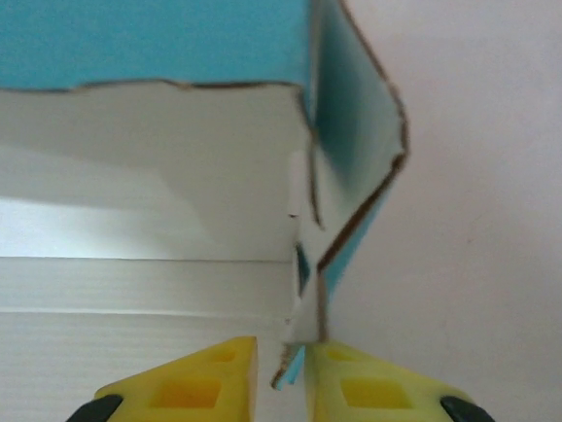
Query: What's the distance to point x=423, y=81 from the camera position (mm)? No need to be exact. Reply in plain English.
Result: Roughly 203 millimetres.
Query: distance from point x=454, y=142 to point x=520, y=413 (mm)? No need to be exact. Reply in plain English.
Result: The distance is about 118 millimetres.
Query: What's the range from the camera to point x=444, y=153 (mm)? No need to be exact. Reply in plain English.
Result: Point x=444, y=153 sits about 185 millimetres away.
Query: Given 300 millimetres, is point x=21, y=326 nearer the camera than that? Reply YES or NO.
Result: YES.
